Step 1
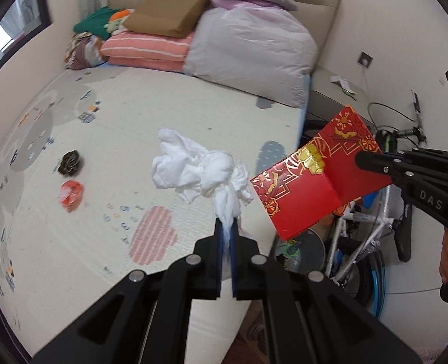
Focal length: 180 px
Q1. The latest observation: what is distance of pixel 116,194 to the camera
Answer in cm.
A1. roughly 45.7 cm

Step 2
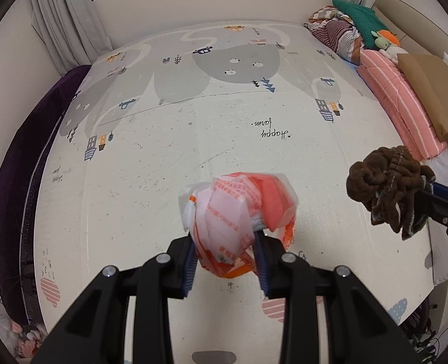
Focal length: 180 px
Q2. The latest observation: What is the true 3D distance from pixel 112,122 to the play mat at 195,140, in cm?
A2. roughly 34.7 cm

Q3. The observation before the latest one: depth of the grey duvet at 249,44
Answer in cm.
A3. roughly 50.1 cm

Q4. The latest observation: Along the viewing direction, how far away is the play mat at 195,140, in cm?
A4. roughly 49.6 cm

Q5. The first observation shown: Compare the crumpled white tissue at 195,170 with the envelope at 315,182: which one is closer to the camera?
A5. the crumpled white tissue

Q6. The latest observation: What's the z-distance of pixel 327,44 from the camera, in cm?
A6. roughly 73.9 cm

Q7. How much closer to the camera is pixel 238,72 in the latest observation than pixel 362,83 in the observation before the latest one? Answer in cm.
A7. 24.0 cm

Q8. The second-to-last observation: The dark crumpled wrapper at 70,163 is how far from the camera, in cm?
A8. roughly 43.5 cm

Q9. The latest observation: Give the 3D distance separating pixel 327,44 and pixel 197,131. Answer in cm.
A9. roughly 100.6 cm

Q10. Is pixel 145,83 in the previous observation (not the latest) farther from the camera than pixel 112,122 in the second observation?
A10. yep

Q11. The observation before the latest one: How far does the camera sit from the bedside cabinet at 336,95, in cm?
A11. roughly 78.8 cm

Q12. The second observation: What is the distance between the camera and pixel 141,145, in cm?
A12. roughly 50.7 cm

